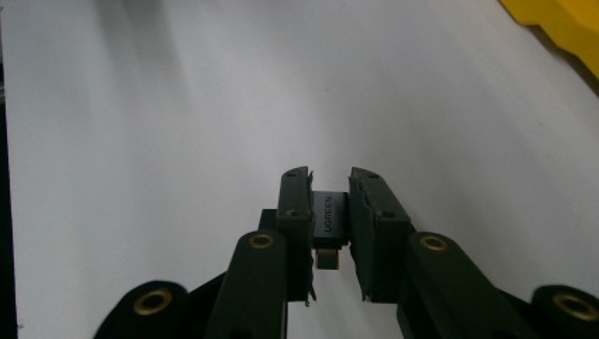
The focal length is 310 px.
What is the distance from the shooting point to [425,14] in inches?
6.94

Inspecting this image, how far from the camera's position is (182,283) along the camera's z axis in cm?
13.5

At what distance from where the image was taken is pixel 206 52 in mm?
179

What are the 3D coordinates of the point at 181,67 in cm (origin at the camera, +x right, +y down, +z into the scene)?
(-6.8, -5.9, 17.6)

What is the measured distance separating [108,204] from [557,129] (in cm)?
22.2

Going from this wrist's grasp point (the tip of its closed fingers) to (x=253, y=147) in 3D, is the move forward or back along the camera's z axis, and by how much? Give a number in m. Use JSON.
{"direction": "forward", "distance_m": 0.043}

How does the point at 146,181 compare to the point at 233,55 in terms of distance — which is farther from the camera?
the point at 233,55

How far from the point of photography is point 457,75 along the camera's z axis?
0.528 ft

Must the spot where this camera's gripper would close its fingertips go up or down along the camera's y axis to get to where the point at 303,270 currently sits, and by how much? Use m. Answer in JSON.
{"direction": "down", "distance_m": 0.018}

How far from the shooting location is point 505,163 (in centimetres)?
14.3

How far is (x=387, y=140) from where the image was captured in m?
0.15

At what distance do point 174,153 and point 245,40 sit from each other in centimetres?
7.8

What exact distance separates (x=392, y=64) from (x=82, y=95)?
0.575ft

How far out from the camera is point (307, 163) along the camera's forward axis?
150 mm

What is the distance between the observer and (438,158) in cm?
14.6

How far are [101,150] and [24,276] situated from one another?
0.219 feet

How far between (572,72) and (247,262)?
190 mm

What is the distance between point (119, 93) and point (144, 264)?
0.321 ft

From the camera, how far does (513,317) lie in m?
0.05

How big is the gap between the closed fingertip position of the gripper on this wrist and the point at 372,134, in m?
0.05

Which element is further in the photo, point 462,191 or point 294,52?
point 294,52

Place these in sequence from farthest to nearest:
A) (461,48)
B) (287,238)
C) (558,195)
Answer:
1. (461,48)
2. (558,195)
3. (287,238)

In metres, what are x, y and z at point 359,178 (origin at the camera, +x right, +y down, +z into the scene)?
(0.018, 0.003, 0.089)

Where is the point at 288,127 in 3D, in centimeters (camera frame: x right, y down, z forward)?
(-0.5, -2.1, 15.8)

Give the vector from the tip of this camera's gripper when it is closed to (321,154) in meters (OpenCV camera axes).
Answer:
(0.002, -0.014, 0.039)

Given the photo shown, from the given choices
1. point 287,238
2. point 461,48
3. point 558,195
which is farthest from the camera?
point 461,48

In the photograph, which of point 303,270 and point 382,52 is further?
point 382,52
